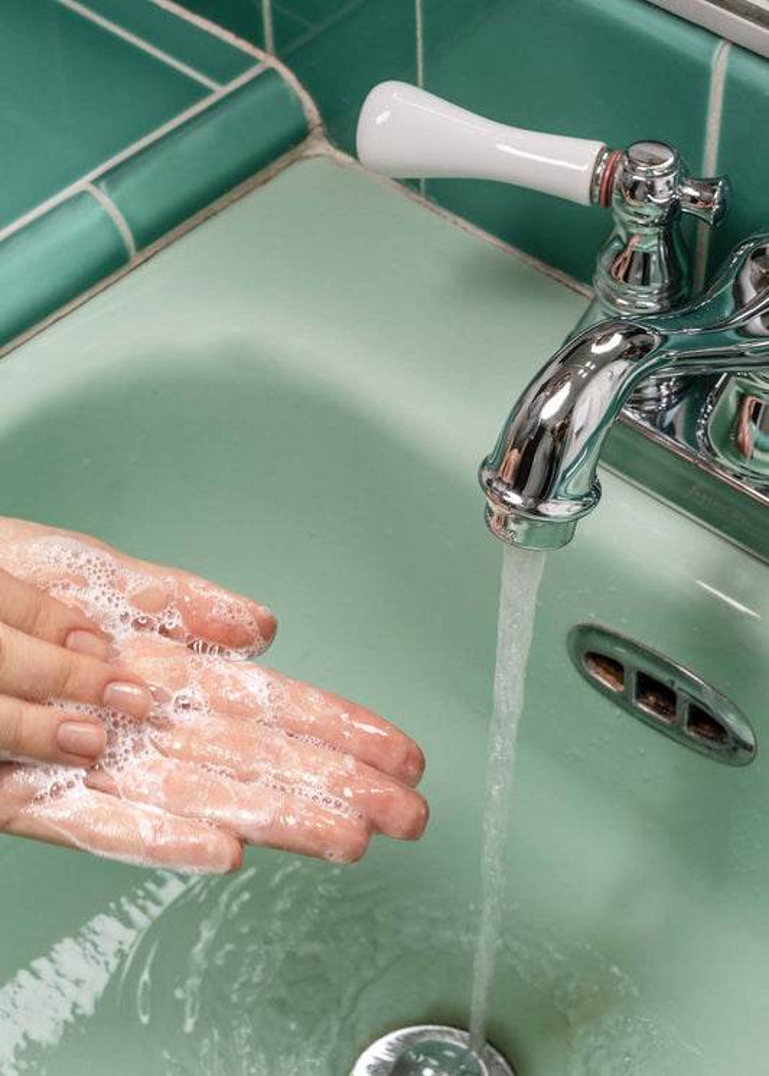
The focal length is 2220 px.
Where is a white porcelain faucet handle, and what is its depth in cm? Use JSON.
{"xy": [471, 146], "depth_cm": 63.4}
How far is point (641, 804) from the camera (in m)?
0.701
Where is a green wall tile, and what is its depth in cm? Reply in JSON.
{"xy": [207, 156], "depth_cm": 72.4}
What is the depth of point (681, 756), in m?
0.682
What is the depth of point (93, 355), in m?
0.696
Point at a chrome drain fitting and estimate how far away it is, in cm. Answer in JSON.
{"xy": [662, 694], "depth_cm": 67.6}
